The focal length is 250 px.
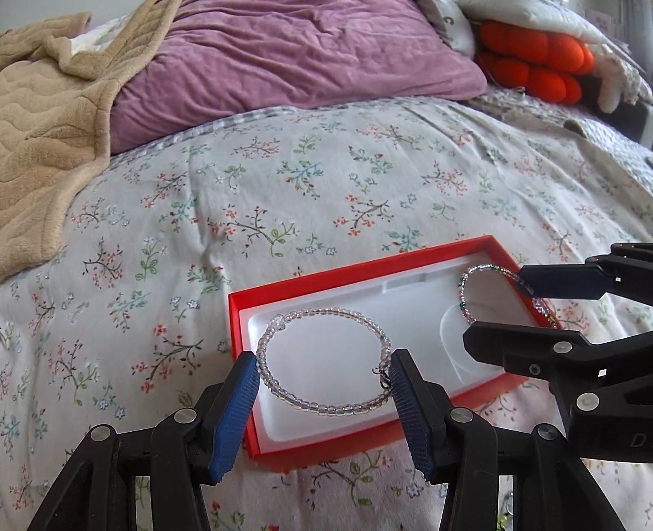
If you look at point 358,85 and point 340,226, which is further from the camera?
point 358,85

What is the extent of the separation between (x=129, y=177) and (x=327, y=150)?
0.255 metres

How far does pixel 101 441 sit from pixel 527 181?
0.450 m

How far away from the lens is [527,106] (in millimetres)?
463

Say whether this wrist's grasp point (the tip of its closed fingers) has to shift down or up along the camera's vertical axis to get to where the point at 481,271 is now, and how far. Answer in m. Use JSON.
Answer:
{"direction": "up", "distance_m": 0.037}

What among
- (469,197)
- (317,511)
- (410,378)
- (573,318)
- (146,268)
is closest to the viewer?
(410,378)

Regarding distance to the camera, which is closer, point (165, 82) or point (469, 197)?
point (469, 197)

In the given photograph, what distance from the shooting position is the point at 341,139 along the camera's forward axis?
0.335 m

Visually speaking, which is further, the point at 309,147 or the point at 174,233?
the point at 309,147

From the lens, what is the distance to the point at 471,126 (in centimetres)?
37.6

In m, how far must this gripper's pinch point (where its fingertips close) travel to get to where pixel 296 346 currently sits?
0.037

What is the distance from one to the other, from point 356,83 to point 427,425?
1.859ft

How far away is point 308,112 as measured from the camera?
0.410m

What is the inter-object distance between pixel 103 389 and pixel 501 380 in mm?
264

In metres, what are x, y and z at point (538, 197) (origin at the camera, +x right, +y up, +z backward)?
(0.261, 0.096, -0.297)

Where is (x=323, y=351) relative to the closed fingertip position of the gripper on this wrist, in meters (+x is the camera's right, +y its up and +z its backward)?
(-0.002, -0.007, -0.033)

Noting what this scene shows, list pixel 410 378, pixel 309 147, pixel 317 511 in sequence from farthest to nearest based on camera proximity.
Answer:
pixel 309 147 → pixel 317 511 → pixel 410 378

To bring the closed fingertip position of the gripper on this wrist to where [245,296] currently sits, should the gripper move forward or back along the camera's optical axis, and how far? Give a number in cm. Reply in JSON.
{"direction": "forward", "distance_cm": 3.5}

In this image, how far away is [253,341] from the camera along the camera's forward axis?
6.40 inches

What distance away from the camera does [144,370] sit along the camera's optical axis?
0.598 ft

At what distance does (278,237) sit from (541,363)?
0.227 meters

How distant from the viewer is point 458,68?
51.5cm

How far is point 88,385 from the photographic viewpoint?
170 mm

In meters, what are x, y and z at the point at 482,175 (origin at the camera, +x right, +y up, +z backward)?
(0.191, 0.122, -0.319)

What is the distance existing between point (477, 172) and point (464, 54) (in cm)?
50.6

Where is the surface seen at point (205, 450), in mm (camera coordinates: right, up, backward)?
(-32, -47, -65)

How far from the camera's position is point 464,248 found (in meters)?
0.188
